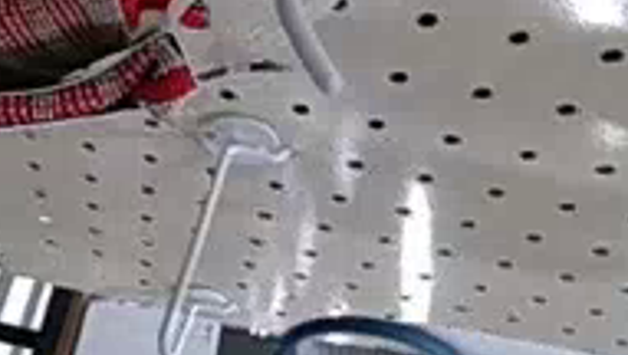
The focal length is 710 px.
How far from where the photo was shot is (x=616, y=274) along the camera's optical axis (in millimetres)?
361

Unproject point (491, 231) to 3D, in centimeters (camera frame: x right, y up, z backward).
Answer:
(7.6, -2.3, -34.1)

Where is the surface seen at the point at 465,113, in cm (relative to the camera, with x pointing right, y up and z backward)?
(5.3, 2.4, -27.1)

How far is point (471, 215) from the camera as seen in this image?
1.085 feet

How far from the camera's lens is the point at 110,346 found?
119.1cm

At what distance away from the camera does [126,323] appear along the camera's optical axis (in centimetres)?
120.1

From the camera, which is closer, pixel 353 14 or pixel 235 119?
pixel 353 14

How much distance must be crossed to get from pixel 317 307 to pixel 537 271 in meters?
0.13

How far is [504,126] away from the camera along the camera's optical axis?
276 mm

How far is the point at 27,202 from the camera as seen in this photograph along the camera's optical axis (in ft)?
1.21

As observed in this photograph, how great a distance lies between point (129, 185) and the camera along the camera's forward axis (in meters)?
0.34

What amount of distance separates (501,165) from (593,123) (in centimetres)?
3.9

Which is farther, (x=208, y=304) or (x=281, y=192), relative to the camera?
(x=208, y=304)

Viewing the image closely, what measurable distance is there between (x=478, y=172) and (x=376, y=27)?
91 millimetres

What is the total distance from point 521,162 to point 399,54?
0.252ft

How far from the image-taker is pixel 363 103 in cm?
27.1

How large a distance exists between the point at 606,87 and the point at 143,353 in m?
1.07

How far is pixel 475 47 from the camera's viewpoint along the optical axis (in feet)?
0.80

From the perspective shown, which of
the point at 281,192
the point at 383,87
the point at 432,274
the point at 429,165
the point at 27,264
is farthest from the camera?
the point at 27,264

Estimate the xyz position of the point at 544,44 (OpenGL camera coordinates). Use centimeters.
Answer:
(7.1, 4.3, -23.9)

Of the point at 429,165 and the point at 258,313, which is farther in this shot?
the point at 258,313

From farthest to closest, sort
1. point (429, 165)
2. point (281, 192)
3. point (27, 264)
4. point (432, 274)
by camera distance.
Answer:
1. point (27, 264)
2. point (432, 274)
3. point (281, 192)
4. point (429, 165)

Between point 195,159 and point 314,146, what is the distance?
55 mm
